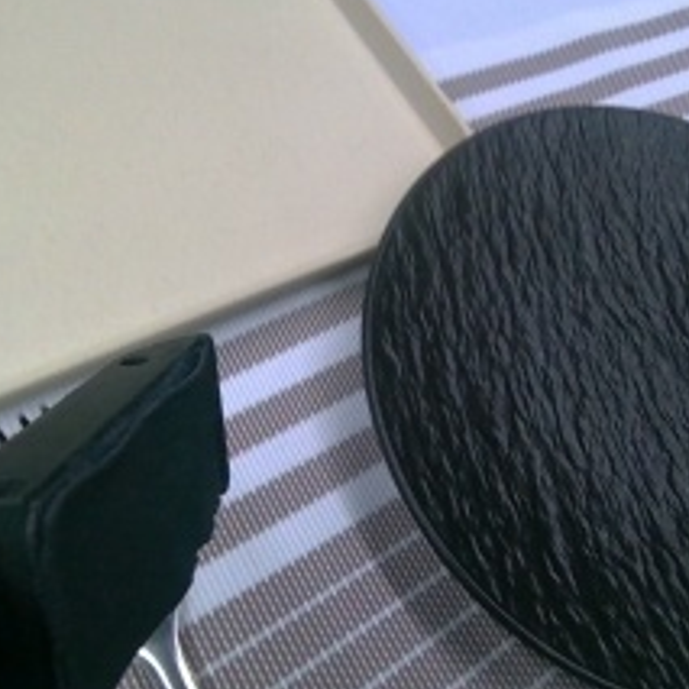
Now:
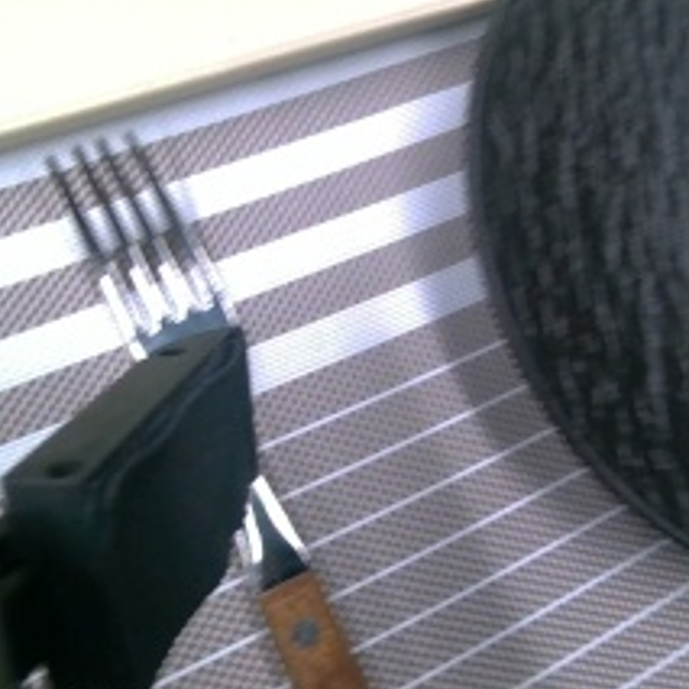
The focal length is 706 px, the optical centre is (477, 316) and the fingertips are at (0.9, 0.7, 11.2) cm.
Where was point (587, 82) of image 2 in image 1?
[458, 302]
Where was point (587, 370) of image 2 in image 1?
[495, 543]
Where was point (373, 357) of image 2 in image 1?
[304, 565]
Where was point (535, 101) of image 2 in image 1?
[417, 323]
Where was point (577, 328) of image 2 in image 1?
[481, 507]
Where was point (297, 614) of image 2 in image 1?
out of view
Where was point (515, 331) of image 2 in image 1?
[425, 518]
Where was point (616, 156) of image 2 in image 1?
[493, 356]
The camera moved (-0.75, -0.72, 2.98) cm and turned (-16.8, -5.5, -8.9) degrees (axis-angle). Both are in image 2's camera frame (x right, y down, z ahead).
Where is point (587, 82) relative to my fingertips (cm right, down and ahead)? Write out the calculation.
Match in image 1: (458, 302)
Lens distortion: small
With the camera's turn undone = (458, 302) rotated by (16.8, 5.5, 8.9) degrees = (546, 90)
Disparity in x = 546 - 587 = -41 px
Pixels from centre = 546 - 477 = 69 px
Depth = (focal length · move right - pixels from centre · move ahead) / disparity = (706 · (-0.75) - 69 · 2.98) / (-41) = (-529.5 - 205.62) / (-41) = -735.12 / (-41) = 17.9 cm
Right of the camera = (x - centre x) · depth / focal length = (587 - 477) · 17.9 / 706 = 2.8 cm
Down from the camera = (y - centre y) · depth / focal length = (82 - 316) · 17.9 / 706 = -5.9 cm
From the fingertips = (right, down, depth) - fingertips = (2.8, -5.9, 17.9) - (0.9, 0.7, 11.2) = (1.9, -6.6, 6.7) cm
Between the fingers? no
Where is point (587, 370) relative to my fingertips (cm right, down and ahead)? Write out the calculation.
Match in image 1: (495, 543)
Lens distortion: small
With the camera's turn undone = (495, 543) rotated by (16.8, 5.5, 8.9) degrees = (543, 335)
Disparity in x = 543 - 587 = -44 px
Pixels from centre = 543 - 477 = 66 px
Depth = (focal length · move right - pixels from centre · move ahead) / disparity = (706 · (-0.75) - 66 · 2.98) / (-44) = (-529.5 - 196.68) / (-44) = -726.18 / (-44) = 16.5 cm
Right of the camera = (x - centre x) · depth / focal length = (587 - 477) · 16.5 / 706 = 2.6 cm
Down from the camera = (y - centre y) · depth / focal length = (370 - 316) · 16.5 / 706 = 1.3 cm
From the fingertips = (right, down, depth) - fingertips = (2.6, 1.3, 16.5) - (0.9, 0.7, 11.2) = (1.7, 0.6, 5.3) cm
Between the fingers? no
